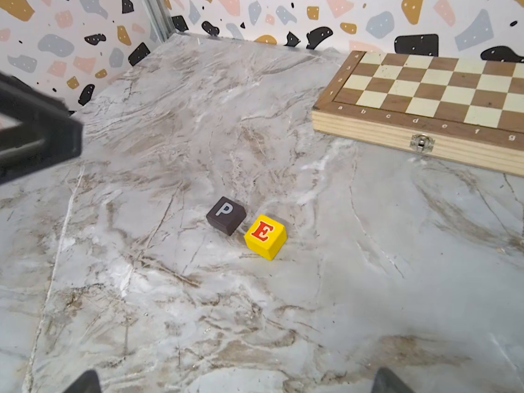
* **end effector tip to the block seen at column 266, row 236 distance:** 194 millimeters
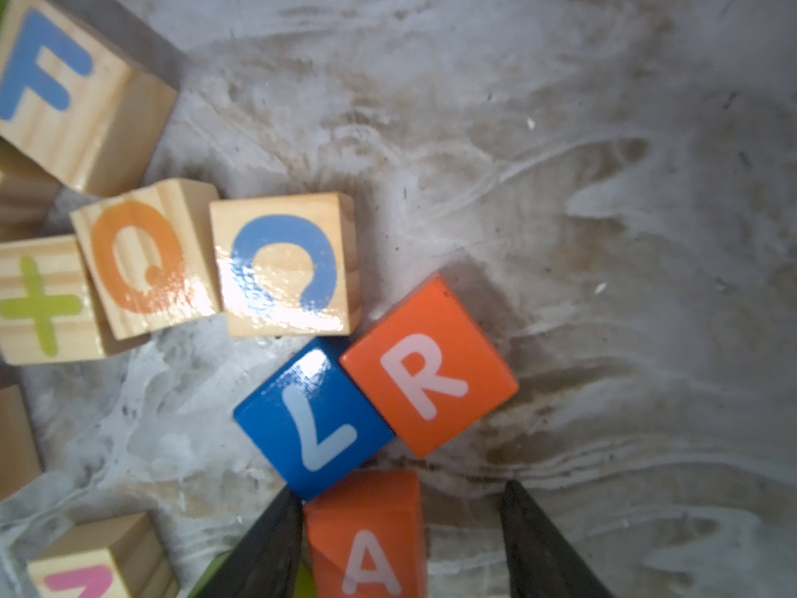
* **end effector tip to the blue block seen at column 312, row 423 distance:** 35 millimeters
